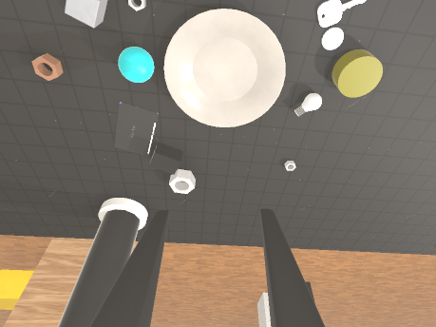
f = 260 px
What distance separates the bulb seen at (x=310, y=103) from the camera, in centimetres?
33.5 centimetres
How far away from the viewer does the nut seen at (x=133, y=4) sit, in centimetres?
27.8 centimetres
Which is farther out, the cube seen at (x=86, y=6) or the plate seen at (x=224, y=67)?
the plate
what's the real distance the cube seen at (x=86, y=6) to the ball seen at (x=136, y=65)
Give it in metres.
0.067 metres
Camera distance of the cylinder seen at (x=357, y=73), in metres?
0.302 metres
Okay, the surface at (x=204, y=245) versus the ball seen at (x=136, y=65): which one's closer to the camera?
the ball seen at (x=136, y=65)
